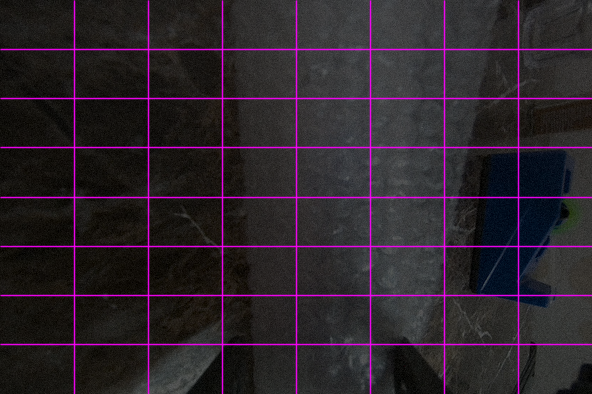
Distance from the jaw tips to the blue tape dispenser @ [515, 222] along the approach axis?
about 6.1 in
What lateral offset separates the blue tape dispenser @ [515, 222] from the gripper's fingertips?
8.1 in to the right
